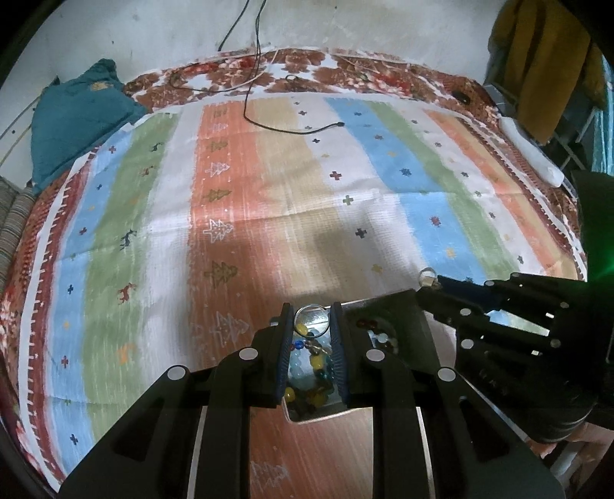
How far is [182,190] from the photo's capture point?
325mm

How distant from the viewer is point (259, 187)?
34.5cm

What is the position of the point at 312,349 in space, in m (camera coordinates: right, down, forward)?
(0.001, 0.100, 0.230)

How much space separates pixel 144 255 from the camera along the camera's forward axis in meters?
0.261

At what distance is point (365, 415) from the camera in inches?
7.83

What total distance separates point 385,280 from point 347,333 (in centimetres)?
20.9

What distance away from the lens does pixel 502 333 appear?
0.086 m

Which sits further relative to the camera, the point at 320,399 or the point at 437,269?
the point at 437,269

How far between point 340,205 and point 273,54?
0.732 meters

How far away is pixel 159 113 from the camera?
0.444 metres

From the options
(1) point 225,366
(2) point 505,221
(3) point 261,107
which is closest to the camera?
(1) point 225,366

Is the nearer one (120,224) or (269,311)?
(269,311)

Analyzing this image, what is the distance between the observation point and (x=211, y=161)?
366mm

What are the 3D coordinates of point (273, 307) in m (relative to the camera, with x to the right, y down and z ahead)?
(-0.042, 0.060, 0.254)

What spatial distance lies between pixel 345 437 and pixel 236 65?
98.6 centimetres

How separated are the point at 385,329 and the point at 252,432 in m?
0.180

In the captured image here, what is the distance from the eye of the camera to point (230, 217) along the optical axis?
1.017 feet
